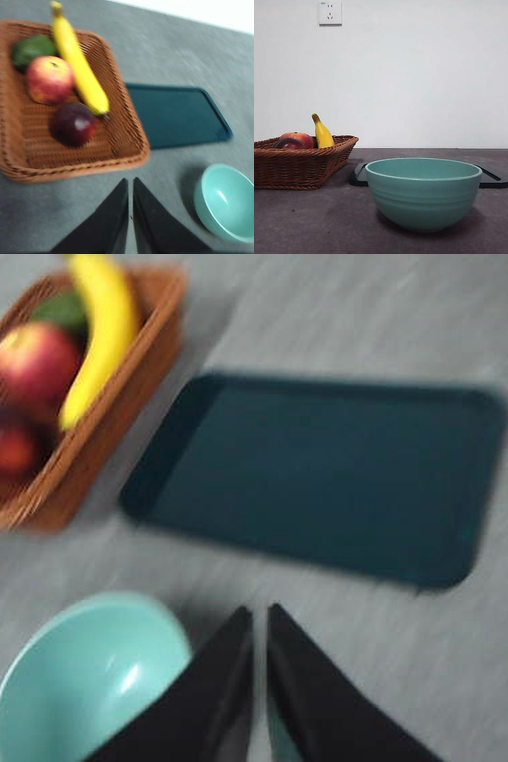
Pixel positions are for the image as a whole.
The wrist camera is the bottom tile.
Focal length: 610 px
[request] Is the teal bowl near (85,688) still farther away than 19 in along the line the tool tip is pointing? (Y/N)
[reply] N
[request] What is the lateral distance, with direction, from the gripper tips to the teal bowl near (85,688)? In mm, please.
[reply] left: 105
